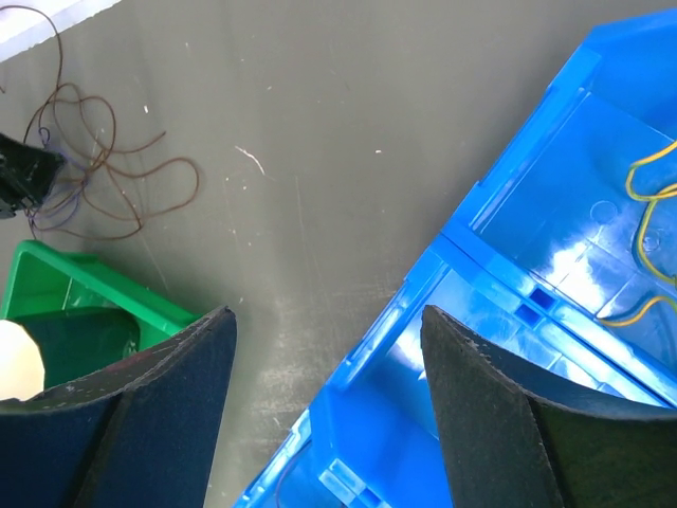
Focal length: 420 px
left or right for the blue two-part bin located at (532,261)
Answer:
right
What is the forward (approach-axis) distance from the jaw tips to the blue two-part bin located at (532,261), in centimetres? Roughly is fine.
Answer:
12 centimetres
